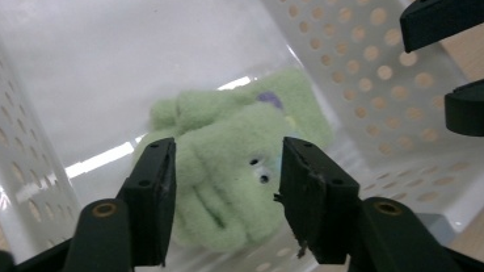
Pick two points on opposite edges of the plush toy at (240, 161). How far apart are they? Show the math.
Actual span ≈ 8.1 cm
Endpoints: (205, 91), (275, 231)
Span in the image = sqrt((275 - 205)^2 + (231 - 91)^2) = 157 px
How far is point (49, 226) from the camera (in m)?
0.090
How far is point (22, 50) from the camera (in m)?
0.178
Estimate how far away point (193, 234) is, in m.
0.141
